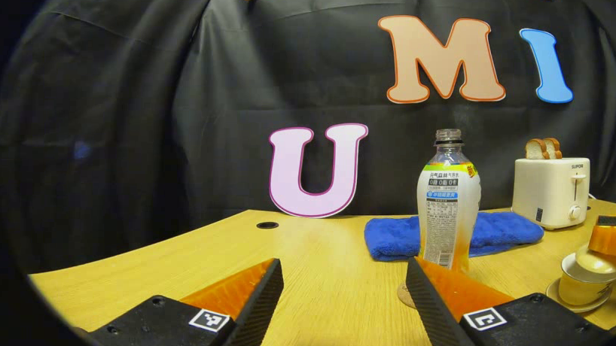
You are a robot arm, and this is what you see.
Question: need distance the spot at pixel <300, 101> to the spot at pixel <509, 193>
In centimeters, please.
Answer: About 67.8 centimetres apart.

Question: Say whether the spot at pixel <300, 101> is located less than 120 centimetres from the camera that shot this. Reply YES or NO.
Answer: YES

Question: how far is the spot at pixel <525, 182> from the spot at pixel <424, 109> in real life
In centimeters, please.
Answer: I get 33.4 centimetres.

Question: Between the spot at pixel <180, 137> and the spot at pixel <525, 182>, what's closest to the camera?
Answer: The spot at pixel <525, 182> is closer to the camera.

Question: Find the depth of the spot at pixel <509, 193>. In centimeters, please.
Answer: The camera is 48.8 centimetres from the spot at pixel <509, 193>.

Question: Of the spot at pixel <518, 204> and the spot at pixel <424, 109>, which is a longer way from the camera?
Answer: My answer is the spot at pixel <424, 109>.

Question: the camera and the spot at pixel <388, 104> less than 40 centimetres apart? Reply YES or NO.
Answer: NO

